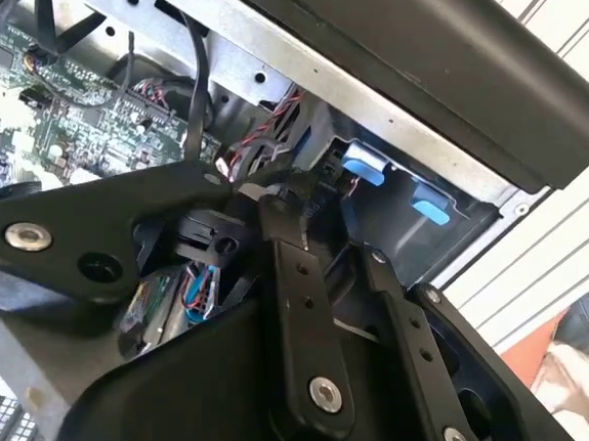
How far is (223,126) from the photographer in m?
0.29

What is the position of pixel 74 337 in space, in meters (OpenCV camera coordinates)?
(-0.036, 0.019, 0.066)

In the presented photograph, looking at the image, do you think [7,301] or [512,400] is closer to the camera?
[7,301]

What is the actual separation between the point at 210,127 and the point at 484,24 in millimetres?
209

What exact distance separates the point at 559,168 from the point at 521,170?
0.48 inches

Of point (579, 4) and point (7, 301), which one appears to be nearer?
point (7, 301)

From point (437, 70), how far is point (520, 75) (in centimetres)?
2.7

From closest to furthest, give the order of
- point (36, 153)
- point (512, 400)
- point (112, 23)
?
point (512, 400) → point (112, 23) → point (36, 153)

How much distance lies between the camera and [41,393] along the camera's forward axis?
6.0 centimetres

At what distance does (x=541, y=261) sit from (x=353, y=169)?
323 mm

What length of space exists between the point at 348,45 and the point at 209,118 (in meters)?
0.18

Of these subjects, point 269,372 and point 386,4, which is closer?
point 269,372

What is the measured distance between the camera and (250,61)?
18.2cm

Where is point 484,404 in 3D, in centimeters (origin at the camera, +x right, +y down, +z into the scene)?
(4.4, 4.3, 9.3)

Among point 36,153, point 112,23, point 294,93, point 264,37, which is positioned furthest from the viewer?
point 36,153

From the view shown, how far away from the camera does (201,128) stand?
0.20 meters

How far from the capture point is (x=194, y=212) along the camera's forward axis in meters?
0.10

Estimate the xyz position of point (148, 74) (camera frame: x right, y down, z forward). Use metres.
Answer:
(-0.096, -0.096, 0.265)

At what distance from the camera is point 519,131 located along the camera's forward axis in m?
0.13

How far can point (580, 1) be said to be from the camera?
0.26m

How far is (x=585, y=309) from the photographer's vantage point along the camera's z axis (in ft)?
2.16

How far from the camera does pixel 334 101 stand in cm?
12.2
